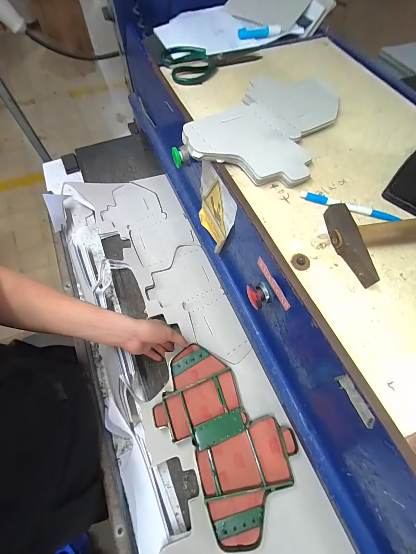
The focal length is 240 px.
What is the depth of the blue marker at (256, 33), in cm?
58.8
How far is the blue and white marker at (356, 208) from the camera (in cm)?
34.7
